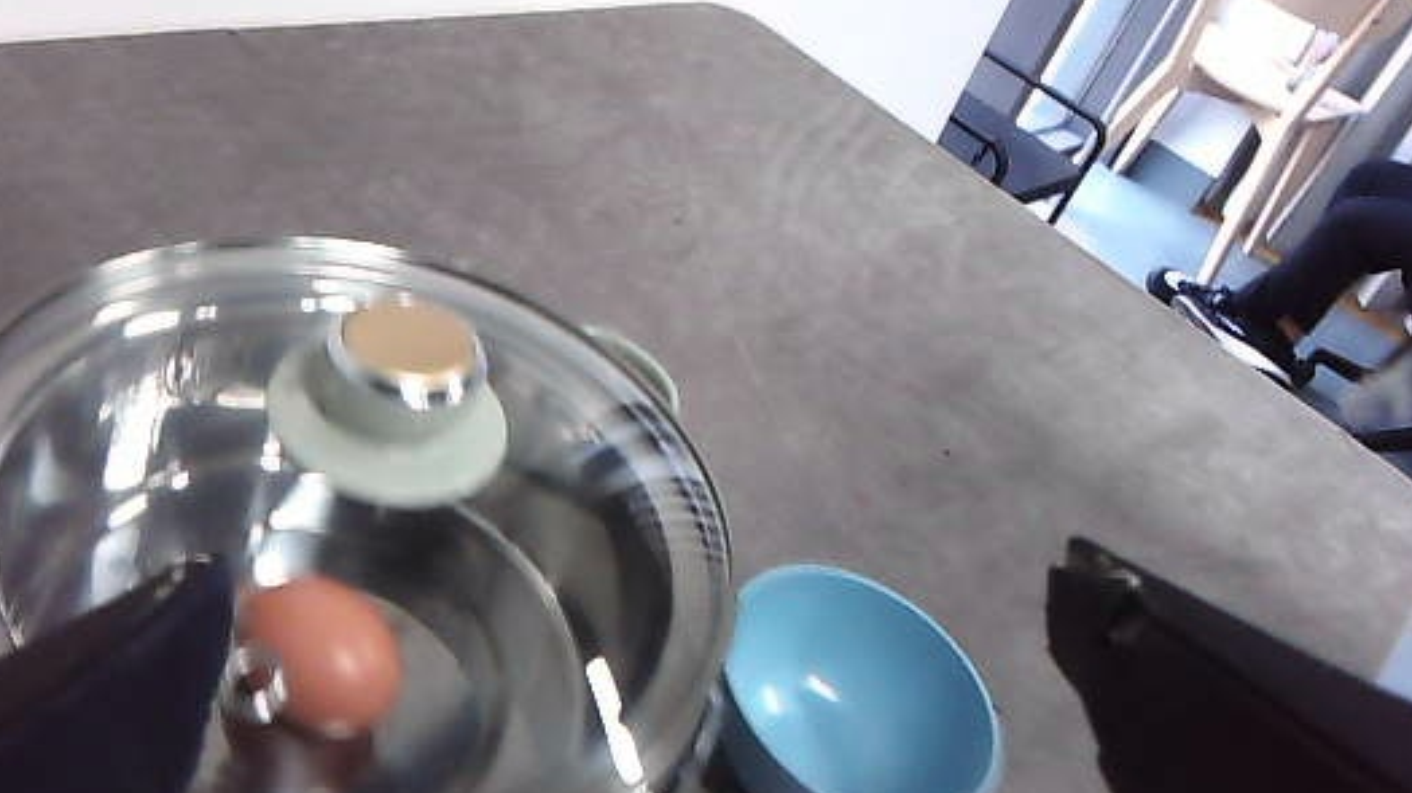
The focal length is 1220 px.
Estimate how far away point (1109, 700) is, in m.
0.120
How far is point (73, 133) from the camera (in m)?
0.701
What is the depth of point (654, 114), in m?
0.970
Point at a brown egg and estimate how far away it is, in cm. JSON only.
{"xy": [324, 630], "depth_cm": 39.5}
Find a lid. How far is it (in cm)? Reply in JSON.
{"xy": [353, 415], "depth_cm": 34.2}
